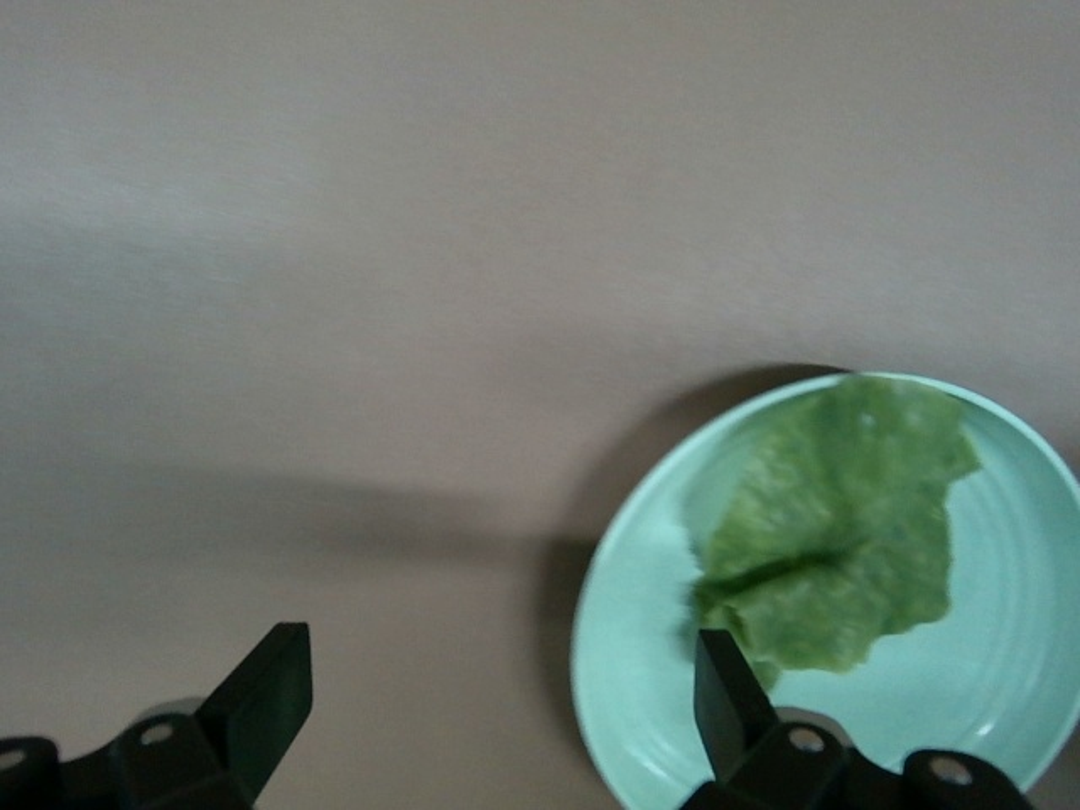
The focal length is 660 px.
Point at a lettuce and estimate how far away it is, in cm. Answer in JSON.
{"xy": [837, 525], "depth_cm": 22.7}
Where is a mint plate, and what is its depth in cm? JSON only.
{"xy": [998, 658], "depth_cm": 25.3}
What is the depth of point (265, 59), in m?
0.21
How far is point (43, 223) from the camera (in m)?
0.21
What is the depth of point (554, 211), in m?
0.23
